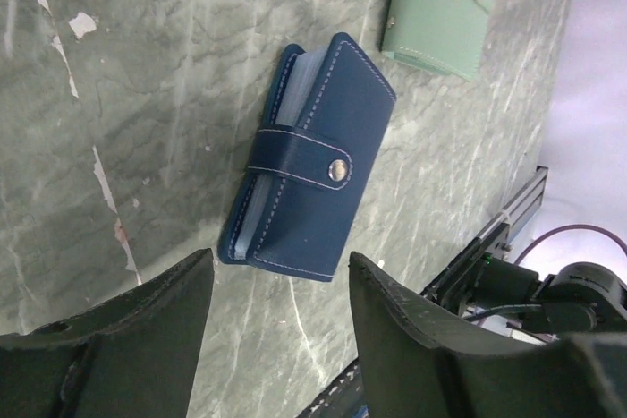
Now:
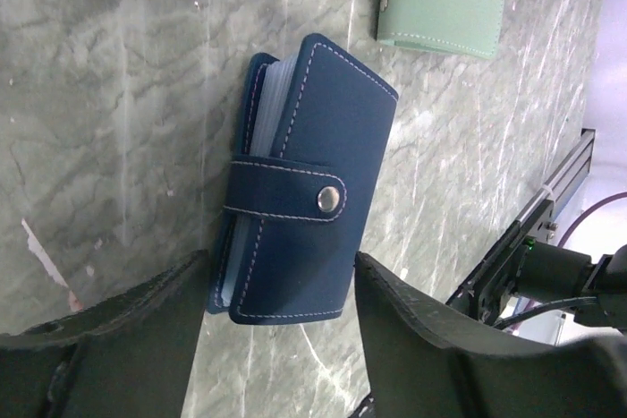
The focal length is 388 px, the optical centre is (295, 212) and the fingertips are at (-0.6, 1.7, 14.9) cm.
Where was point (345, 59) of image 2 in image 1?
[362, 58]
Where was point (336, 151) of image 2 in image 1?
[347, 133]
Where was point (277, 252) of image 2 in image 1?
[291, 210]
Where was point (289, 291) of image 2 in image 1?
[296, 246]
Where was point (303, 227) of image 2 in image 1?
[315, 191]
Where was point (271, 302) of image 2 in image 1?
[281, 253]
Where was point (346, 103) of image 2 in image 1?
[359, 95]
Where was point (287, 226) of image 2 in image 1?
[303, 187]
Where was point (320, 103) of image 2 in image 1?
[340, 90]
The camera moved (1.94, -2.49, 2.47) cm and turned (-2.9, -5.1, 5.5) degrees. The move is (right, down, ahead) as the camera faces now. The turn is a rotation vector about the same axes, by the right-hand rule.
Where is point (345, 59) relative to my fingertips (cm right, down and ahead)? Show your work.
In image 1: (362, 58)
Lens distortion: small
Without the rotation = (362, 58) rotated by (2.9, 5.1, -5.5) degrees = (383, 24)
Disparity in x = 383 - 345 = 38 px
Pixels from centre = 383 - 295 = 88 px
Depth = (focal length * move right - pixels from centre * move ahead) / disparity = (388 * 1.94 - 88 * 2.47) / 38 = (752.72 - 217.36) / 38 = 535.36 / 38 = 14.1 cm
Right of the camera = (x - centre x) * depth / focal length = (345 - 295) * 14.1 / 388 = 1.8 cm
Down from the camera = (y - centre y) * depth / focal length = (59 - 212) * 14.1 / 388 = -5.6 cm
Offset = (right, down, depth) - fingertips = (1.8, -5.6, 14.1) - (-0.6, 1.7, 14.9) = (2.4, -7.3, -0.8) cm
Between the fingers? no
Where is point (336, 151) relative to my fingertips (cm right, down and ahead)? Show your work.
In image 1: (347, 133)
Lens distortion: small
Without the rotation = (347, 133) rotated by (2.9, 5.1, -5.5) degrees = (374, 104)
Disparity in y = 104 - 151 = -47 px
Pixels from centre = 104 - 212 = -108 px
Depth = (focal length * move down - pixels from centre * move ahead) / disparity = (388 * (-2.49) - (-108) * 2.47) / (-47) = (-966.12 - (-266.76)) / (-47) = -699.36 / (-47) = 14.9 cm
Right of the camera = (x - centre x) * depth / focal length = (336 - 295) * 14.9 / 388 = 1.6 cm
Down from the camera = (y - centre y) * depth / focal length = (151 - 212) * 14.9 / 388 = -2.3 cm
Offset = (right, down, depth) - fingertips = (1.6, -2.3, 14.9) - (-0.6, 1.7, 14.9) = (2.2, -4.0, 0.0) cm
Between the fingers? no
